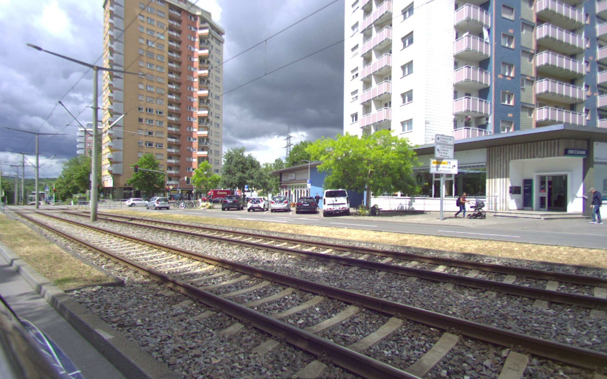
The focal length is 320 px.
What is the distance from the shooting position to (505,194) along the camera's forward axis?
19920mm

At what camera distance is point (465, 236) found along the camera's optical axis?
33.3 ft

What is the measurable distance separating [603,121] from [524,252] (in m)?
43.2

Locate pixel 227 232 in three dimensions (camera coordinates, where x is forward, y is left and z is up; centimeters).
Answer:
(1343, 304, -183)

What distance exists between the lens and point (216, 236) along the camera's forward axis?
37.0 feet

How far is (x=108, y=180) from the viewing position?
72506mm

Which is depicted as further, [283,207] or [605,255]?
[283,207]

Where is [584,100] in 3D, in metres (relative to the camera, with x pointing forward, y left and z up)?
(36.09, -32.69, 9.74)

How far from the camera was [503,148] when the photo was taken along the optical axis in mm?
20101

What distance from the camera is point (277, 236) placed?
11.3 metres

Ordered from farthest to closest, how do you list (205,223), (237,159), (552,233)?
(237,159)
(205,223)
(552,233)

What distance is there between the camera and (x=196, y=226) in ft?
50.6

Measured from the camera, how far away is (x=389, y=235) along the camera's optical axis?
35.4 ft

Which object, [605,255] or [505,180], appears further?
[505,180]

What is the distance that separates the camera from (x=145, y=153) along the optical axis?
259 ft

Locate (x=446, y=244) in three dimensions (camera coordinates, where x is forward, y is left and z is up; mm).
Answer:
(8469, -3976, -1473)

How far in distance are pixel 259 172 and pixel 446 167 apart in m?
33.9

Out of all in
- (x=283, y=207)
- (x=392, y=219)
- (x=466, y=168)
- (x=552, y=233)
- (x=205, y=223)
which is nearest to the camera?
(x=552, y=233)

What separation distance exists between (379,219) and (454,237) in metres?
9.38

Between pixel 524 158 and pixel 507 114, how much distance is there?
43.6ft

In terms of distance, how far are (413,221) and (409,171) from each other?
474 centimetres

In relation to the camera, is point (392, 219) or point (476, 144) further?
point (476, 144)

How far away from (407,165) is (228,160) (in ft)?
111
